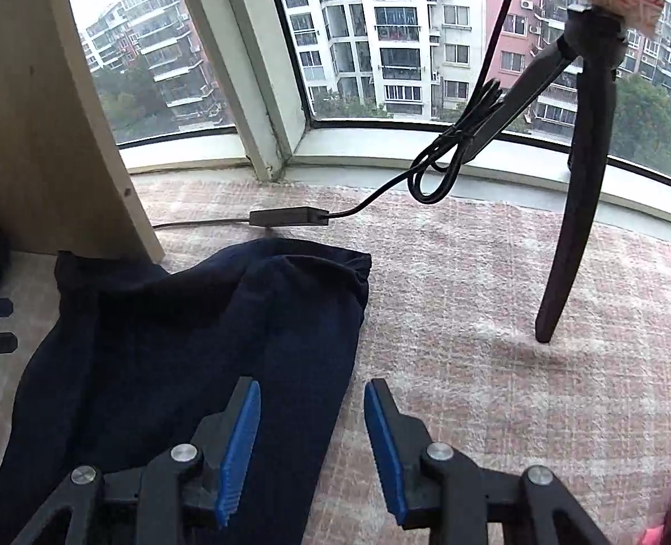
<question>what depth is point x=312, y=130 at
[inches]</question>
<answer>12.3 inches</answer>
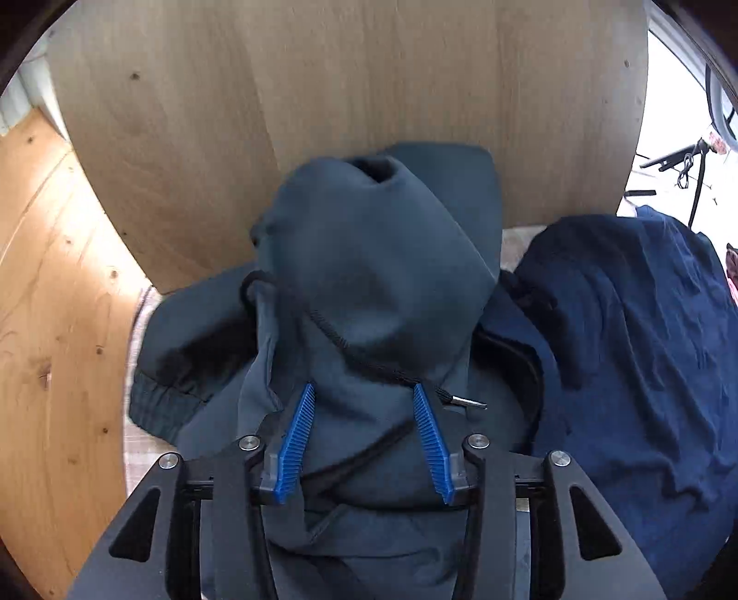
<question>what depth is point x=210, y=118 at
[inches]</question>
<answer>4.0 inches</answer>
